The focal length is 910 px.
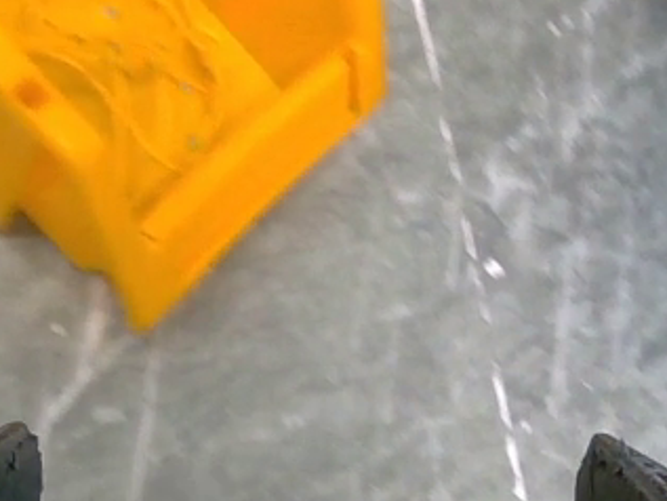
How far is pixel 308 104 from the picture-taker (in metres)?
0.279

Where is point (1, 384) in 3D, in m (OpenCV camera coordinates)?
(-0.095, 0.038, 0.257)

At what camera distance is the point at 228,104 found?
1.039ft

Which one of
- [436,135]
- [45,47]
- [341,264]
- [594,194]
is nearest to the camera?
[45,47]

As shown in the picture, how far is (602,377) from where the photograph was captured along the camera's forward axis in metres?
0.357

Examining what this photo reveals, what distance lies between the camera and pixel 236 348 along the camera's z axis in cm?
29.2

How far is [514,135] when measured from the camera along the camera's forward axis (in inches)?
14.79

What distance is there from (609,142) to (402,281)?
0.132 m

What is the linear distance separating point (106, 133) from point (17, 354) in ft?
0.250

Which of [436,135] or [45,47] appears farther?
[436,135]

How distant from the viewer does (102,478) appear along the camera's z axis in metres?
0.261

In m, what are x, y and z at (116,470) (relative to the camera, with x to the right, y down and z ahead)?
(-0.064, 0.065, 0.263)

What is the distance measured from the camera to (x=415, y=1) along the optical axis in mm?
373

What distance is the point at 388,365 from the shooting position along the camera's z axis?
31.6 centimetres

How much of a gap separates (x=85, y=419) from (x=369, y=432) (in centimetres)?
9.5

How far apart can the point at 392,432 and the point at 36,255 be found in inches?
5.09

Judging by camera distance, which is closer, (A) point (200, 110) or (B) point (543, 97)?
(A) point (200, 110)

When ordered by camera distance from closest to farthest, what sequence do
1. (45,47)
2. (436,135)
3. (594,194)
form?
(45,47) → (436,135) → (594,194)

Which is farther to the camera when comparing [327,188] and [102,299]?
[327,188]

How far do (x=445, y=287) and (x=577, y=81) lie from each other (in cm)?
12.7

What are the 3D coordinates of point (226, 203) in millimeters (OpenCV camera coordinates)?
(-30, -13, 262)

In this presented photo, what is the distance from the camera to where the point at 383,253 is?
32.9 cm

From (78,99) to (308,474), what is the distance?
139 mm
